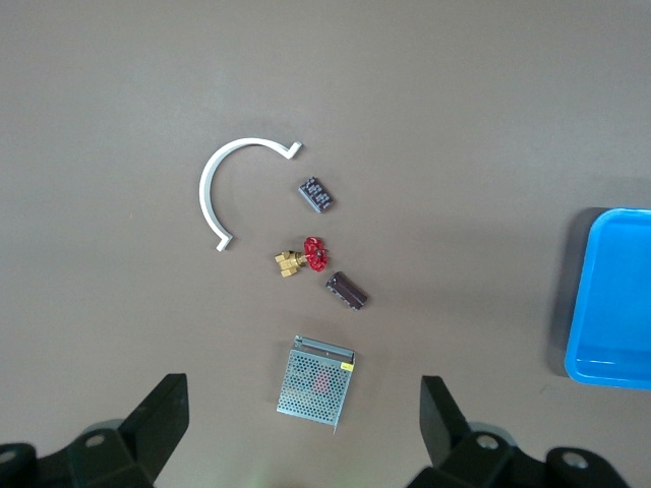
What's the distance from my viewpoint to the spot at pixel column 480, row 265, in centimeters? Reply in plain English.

Measured from the camera, the spot at pixel column 480, row 265 is 59.3 cm away.

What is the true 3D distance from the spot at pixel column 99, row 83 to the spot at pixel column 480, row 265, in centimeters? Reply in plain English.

The spot at pixel column 99, row 83 and the spot at pixel column 480, row 265 sit about 63.3 cm from each other.

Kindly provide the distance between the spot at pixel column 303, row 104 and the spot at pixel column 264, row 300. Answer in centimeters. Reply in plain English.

distance from the spot at pixel column 303, row 104 to the spot at pixel column 264, row 300 is roughly 30.4 cm

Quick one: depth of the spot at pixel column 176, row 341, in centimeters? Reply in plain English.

The distance between the camera and the spot at pixel column 176, row 341 comes out to 65.0 cm.

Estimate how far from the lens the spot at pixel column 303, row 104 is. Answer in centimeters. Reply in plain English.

The range from the camera to the spot at pixel column 303, row 104 is 56.8 cm.

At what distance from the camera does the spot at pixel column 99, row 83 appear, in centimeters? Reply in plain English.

The distance between the camera and the spot at pixel column 99, row 83 comes out to 58.2 cm.

